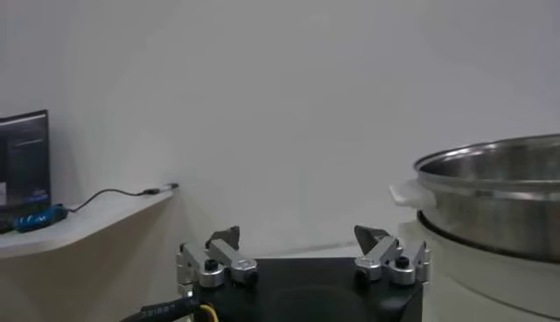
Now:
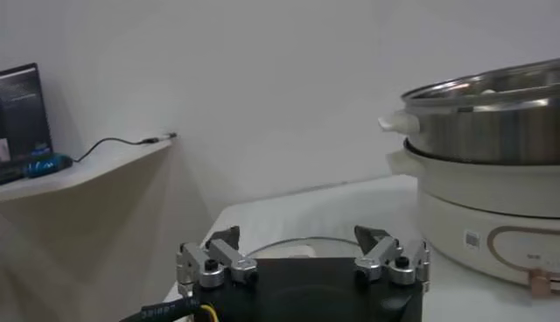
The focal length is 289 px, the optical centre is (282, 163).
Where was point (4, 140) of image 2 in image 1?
[3, 184]
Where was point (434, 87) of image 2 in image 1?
[448, 153]
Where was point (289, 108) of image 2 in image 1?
[294, 163]
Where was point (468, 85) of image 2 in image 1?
[483, 152]
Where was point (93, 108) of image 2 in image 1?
[96, 156]
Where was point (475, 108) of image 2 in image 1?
[496, 193]
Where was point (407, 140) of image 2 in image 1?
[421, 212]
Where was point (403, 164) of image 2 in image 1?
[417, 236]
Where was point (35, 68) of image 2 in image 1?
[45, 115]
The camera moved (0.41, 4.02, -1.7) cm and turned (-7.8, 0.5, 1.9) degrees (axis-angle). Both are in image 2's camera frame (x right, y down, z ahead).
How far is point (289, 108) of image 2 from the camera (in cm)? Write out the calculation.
Same point in image 1: (294, 163)
Lens distortion: small
Without the rotation = (294, 163) rotated by (7.8, -0.5, -1.9) degrees = (291, 123)
Disparity in y = 123 − 108 = 15 px
Pixels from centre = 123 − 163 = -40 px
Depth = (focal length × move down − pixels from centre × move ahead) ÷ disparity = (289 × 4.02 − (-40) × (-1.7)) ÷ 15 = (1161.78 − 68) ÷ 15 = 1093.78 ÷ 15 = 72.9 cm
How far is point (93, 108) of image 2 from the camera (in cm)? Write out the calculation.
Same point in image 1: (96, 156)
Lens distortion: small
Without the rotation = (96, 156) rotated by (7.8, -0.5, -1.9) degrees = (89, 122)
Disparity in y = 122 − 108 = 14 px
Pixels from centre = 122 − 163 = -41 px
Depth = (focal length × move down − pixels from centre × move ahead) ÷ disparity = (289 × 4.02 − (-41) × (-1.7)) ÷ 14 = (1161.78 − 69.7) ÷ 14 = 1092.08 ÷ 14 = 78.0 cm
